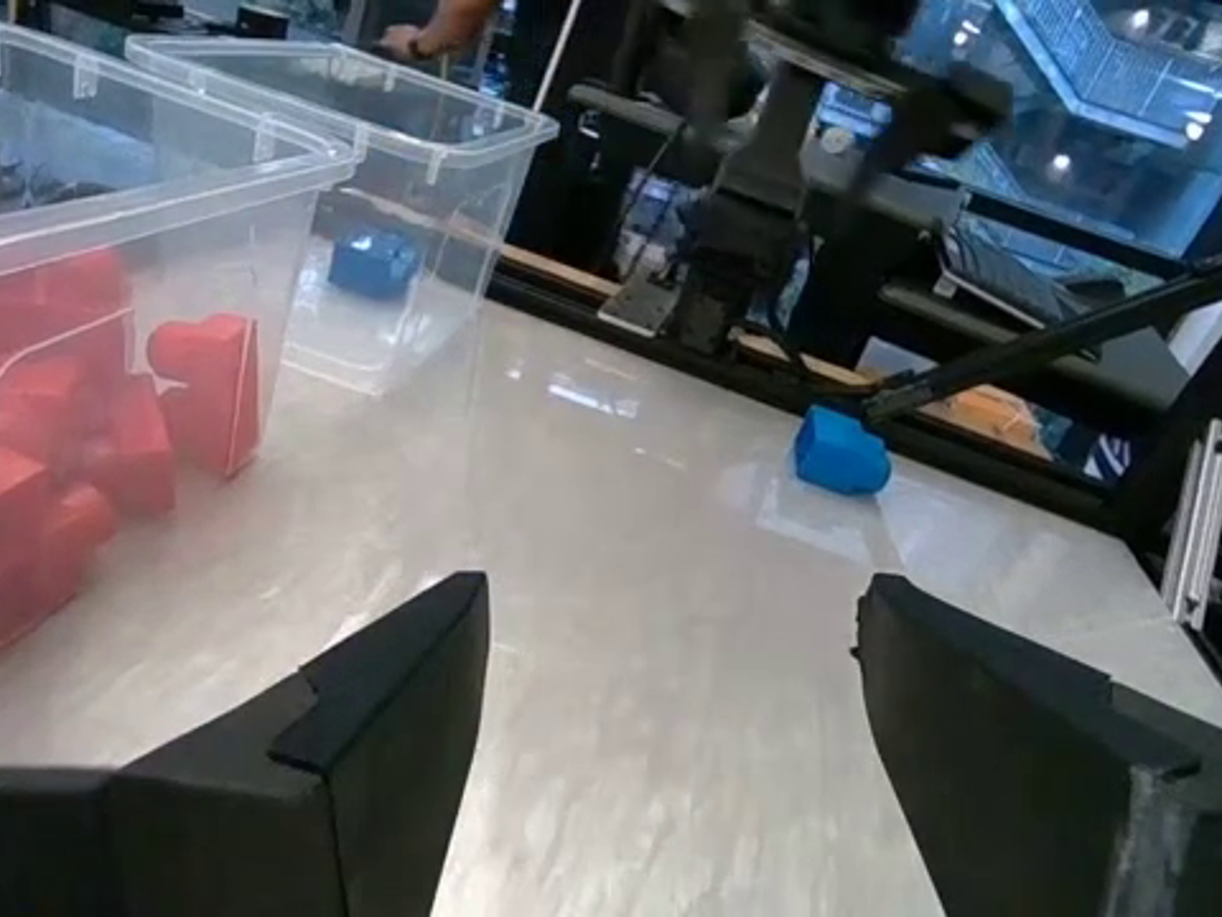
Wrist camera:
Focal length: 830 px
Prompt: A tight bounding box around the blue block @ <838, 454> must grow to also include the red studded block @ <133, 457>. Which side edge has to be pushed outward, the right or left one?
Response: Left.

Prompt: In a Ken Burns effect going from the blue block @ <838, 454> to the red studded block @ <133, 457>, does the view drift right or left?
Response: Left.

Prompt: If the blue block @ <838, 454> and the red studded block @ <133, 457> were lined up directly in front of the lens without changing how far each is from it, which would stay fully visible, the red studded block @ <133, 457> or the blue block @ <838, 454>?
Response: The red studded block.

